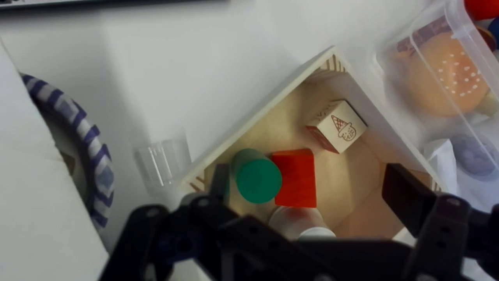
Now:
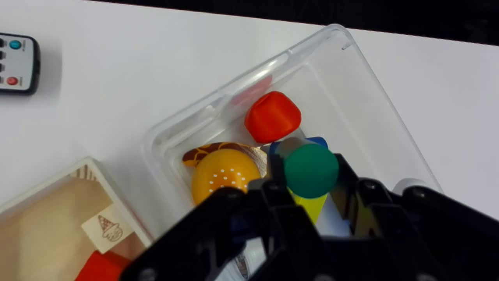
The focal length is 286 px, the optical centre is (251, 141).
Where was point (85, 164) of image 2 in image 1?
[333, 55]
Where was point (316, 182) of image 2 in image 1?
moved
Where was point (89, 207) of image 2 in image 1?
[304, 112]
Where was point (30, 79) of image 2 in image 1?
out of view
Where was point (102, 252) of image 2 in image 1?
[340, 151]
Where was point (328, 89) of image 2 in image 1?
out of view
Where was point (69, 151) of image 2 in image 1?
[275, 56]
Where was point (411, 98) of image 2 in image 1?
out of view
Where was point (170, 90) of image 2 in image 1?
out of view
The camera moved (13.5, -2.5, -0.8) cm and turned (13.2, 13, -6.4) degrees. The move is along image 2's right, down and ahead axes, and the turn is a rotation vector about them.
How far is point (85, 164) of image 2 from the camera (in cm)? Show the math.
In image 1: (333, 55)
Lens distortion: small
Without the rotation = (333, 55) rotated by (-13.2, -13, 6.4) degrees = (269, 131)
Shift in x = 269 - 85 = 184 px
Pixels from centre = 269 - 251 = 18 px
Depth = (focal length · move right - pixels from centre · move ahead) / shift = (286 · 13.5 - 18 · (-0.8)) / 184 = (3861 - (-14.4)) / 184 = 3875.4 / 184 = 21.1 cm
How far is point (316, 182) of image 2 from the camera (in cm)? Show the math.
In image 1: it moved, so can't triangulate
Depth by eye ≈ 15.7 cm
